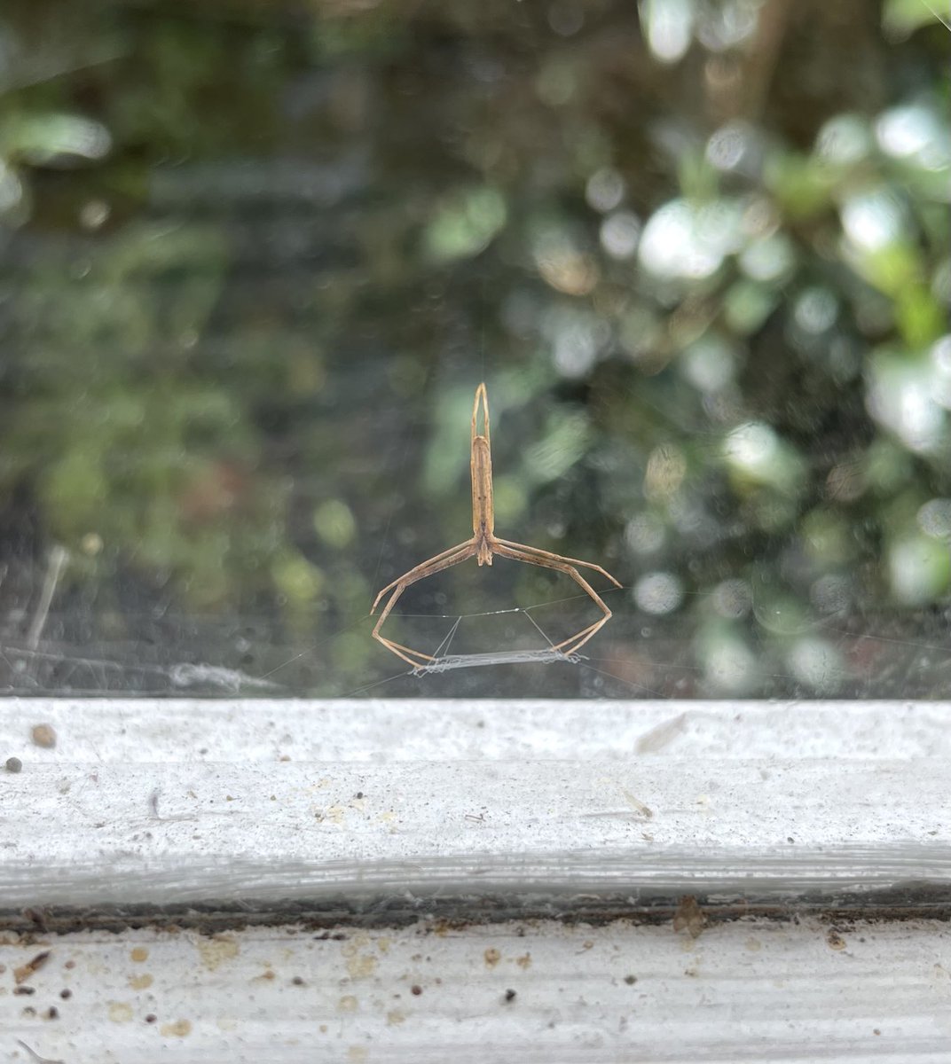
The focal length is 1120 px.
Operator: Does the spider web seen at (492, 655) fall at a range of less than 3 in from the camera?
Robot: nope
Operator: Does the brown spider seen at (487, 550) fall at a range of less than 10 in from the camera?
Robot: yep
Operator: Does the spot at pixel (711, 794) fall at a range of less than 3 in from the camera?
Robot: nope
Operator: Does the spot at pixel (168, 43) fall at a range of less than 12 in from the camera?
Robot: yep
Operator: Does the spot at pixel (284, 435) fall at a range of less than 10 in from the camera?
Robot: yep
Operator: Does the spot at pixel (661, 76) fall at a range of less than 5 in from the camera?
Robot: nope
